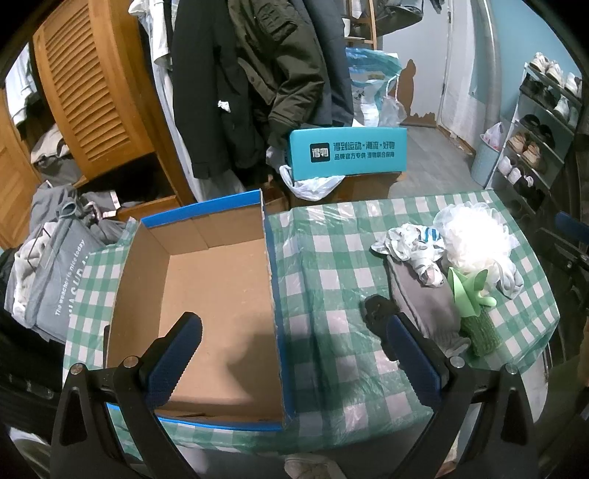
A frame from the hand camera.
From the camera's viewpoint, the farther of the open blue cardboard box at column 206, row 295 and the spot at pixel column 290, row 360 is the open blue cardboard box at column 206, row 295.
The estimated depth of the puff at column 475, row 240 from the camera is 26.7 cm.
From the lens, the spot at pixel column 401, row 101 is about 132.6 cm away.
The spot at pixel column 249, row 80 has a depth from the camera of 47.3 cm.
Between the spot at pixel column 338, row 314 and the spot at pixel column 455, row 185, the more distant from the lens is the spot at pixel column 455, row 185.
